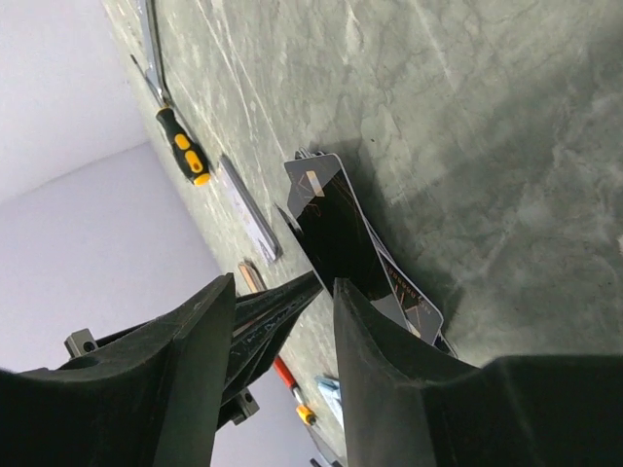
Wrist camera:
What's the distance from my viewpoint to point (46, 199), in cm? About 85.1 cm
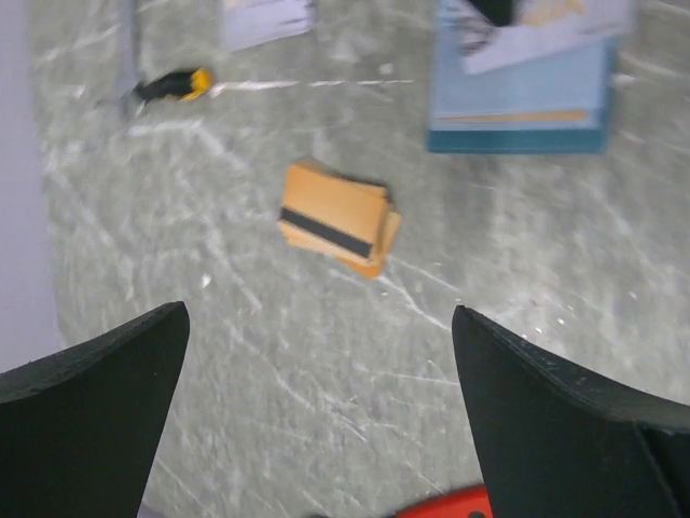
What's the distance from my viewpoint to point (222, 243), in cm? About 43.5 cm
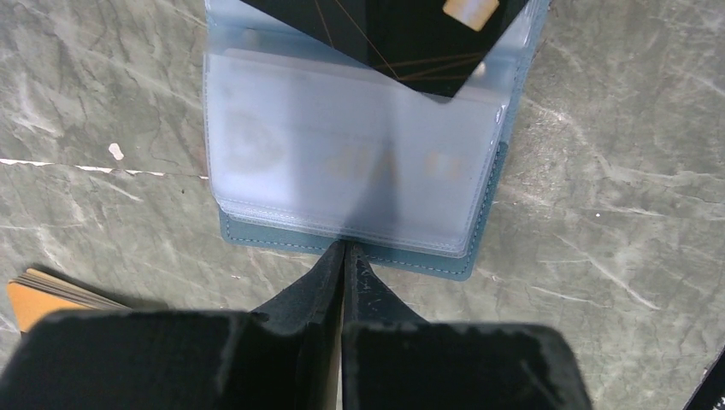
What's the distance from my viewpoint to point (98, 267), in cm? About 18.4 cm
